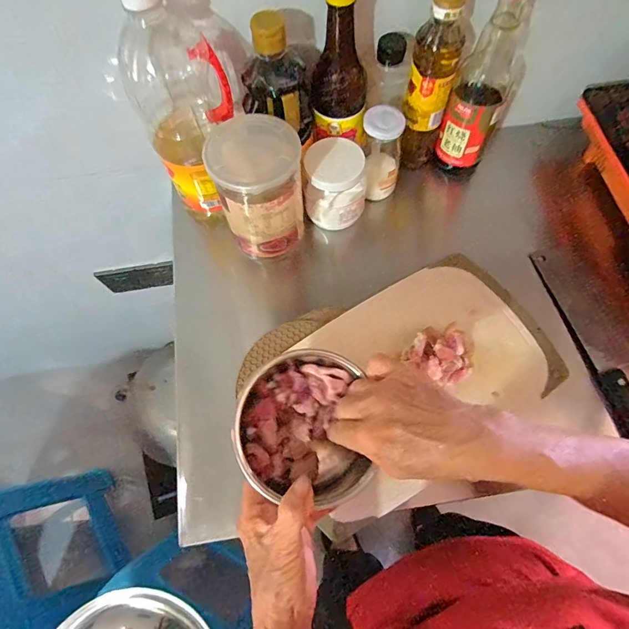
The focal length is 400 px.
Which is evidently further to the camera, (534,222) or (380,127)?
(534,222)

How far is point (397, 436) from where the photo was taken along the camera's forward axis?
0.911 feet

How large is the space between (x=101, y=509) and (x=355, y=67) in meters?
1.162

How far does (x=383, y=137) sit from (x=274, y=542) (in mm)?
431

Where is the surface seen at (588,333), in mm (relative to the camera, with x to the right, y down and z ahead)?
(417, 29, 609)

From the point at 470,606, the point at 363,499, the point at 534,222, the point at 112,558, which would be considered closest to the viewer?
the point at 470,606

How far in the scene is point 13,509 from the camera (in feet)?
2.902

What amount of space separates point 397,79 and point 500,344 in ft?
1.120

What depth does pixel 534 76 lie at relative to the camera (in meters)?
0.704

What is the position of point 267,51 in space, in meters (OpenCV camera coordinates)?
(-0.047, -0.266, 0.404)

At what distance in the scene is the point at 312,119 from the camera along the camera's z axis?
0.488m

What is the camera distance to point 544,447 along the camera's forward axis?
0.863 feet

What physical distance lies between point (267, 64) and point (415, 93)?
18.6 centimetres

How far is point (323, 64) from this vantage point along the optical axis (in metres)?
0.447

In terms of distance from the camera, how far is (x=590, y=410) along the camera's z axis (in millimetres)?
600

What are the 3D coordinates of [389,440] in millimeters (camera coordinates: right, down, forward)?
(52, 87, 279)

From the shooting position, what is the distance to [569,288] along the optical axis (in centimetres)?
61.4

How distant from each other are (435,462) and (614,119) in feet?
1.749

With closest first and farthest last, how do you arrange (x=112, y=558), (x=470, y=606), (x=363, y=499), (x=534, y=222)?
(x=470, y=606), (x=363, y=499), (x=534, y=222), (x=112, y=558)

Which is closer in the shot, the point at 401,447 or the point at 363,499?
the point at 401,447

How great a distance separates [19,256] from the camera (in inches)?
54.00

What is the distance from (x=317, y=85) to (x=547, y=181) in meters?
0.371

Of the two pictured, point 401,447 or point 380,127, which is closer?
point 401,447
